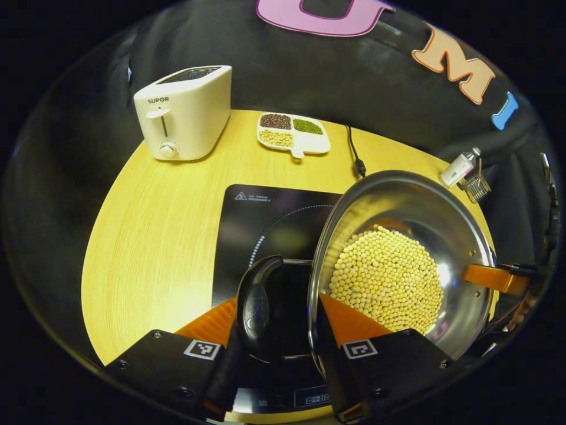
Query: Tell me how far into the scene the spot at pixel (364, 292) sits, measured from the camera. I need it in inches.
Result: Approximately 6 in.
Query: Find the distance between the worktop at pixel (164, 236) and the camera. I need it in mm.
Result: Approximately 216 mm.
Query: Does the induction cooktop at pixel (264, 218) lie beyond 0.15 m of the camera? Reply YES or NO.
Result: YES.
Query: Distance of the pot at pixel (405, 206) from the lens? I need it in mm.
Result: Approximately 192 mm.
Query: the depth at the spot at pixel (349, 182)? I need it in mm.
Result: Approximately 343 mm.
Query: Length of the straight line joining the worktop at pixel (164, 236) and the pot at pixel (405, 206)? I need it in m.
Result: Approximately 0.31 m.
